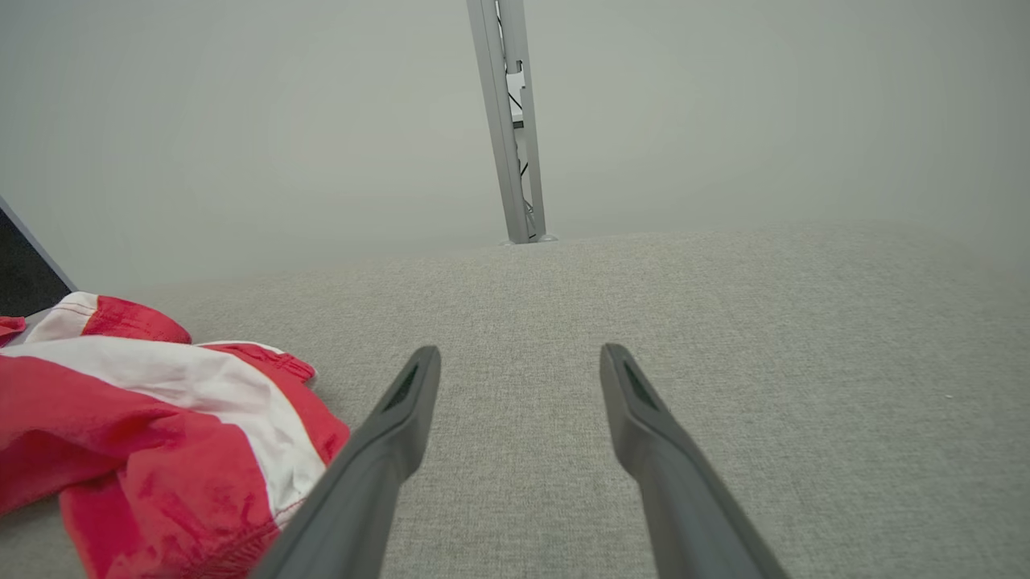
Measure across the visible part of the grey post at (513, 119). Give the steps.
Physical span ≈ 6.9 cm
Opposite edges: (488, 122), (534, 117)
Span in pixels = √((534 − 488)² + (122 − 117)²) = 46 px
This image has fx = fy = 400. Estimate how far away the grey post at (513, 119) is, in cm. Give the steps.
Distance = focal length × physical span / span in pixels = 400 × 6.9 / 46 = 60.0 cm
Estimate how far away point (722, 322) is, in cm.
25.0
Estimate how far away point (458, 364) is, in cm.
24.4
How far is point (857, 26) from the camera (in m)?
0.47
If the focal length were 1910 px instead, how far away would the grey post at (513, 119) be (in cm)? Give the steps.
Distance = focal length × physical span / span in pixels = 1910 × 6.9 / 46 = 286.5 cm
